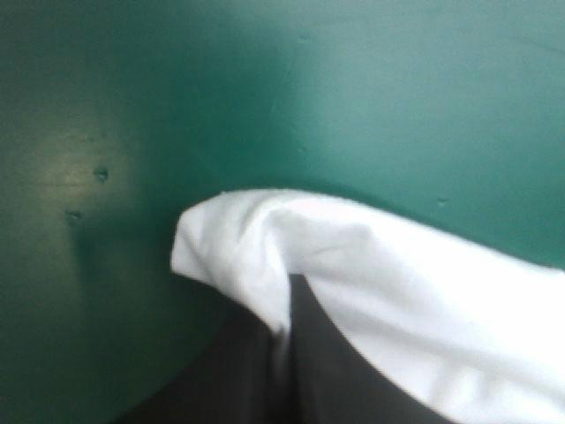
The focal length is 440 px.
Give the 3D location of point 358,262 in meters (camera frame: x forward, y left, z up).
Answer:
(0.115, -0.021, -0.019)

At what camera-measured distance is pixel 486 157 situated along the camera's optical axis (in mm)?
114

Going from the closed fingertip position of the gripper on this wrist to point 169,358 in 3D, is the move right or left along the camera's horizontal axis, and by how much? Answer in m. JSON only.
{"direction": "left", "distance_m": 0.033}

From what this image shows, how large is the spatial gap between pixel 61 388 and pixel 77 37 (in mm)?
97

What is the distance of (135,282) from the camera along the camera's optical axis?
118 mm

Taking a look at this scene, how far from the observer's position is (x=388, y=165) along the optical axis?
11.3 cm

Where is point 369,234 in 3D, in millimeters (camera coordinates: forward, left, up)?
(112, -23, -11)

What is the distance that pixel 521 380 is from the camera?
5.07 inches

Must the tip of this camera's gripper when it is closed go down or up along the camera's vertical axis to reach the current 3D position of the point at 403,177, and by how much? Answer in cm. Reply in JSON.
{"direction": "up", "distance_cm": 3.5}

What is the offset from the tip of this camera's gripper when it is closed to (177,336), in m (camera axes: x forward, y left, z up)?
(0.004, 0.030, -0.010)

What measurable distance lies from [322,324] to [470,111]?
2.56 inches

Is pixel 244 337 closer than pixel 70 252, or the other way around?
pixel 244 337

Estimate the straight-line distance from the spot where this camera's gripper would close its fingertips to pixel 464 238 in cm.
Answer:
5.3

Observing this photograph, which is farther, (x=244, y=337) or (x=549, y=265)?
(x=549, y=265)

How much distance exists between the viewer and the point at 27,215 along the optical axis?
0.11 m

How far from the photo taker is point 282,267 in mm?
114

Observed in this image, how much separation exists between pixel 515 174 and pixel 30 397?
0.15m

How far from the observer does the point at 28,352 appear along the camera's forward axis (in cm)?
12.2

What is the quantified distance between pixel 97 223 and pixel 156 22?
0.171 feet

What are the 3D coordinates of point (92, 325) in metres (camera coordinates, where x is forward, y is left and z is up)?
(0.121, 0.051, -0.037)

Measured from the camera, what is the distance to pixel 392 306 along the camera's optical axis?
0.12 metres

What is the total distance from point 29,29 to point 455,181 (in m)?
0.11

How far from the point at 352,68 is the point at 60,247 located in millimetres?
87

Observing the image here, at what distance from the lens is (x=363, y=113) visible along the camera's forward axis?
0.11 metres
